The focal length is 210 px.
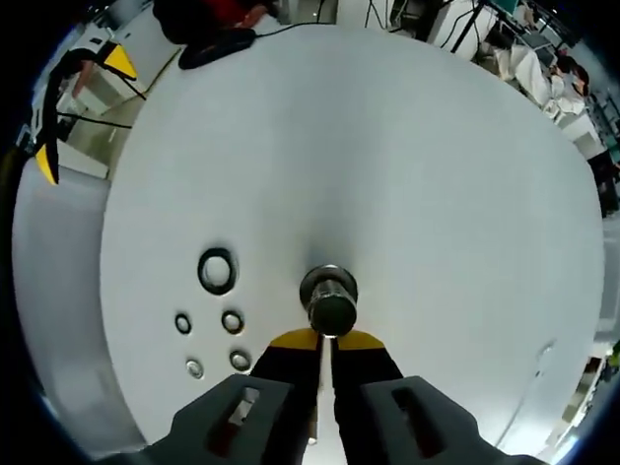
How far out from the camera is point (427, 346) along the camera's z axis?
0.12m

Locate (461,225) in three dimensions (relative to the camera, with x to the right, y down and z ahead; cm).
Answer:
(12.2, -0.7, 13.6)

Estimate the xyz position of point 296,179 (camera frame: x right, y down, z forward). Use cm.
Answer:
(-1.0, -3.8, 14.7)

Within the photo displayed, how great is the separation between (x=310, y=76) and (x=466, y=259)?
0.22 m

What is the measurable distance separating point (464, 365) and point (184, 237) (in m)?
0.26

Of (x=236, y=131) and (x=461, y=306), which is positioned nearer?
(x=461, y=306)

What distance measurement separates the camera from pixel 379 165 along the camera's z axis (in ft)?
0.48

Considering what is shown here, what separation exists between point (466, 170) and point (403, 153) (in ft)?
0.21

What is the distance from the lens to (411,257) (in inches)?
5.33

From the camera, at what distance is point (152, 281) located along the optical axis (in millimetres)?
142

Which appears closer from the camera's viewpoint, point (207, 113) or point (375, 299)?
point (375, 299)

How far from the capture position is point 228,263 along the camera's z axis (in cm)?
14.1

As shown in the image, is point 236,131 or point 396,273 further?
point 236,131

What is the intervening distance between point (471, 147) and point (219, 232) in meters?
0.24

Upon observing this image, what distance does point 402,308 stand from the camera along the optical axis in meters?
0.13

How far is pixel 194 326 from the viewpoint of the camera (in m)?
0.14

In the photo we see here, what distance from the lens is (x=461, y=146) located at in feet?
0.48

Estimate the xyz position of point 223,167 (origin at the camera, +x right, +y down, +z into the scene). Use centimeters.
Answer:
(-6.9, -5.2, 15.2)

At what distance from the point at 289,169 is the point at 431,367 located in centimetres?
19.2

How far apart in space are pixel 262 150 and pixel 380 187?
9.4 cm

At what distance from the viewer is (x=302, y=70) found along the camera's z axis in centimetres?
16.4
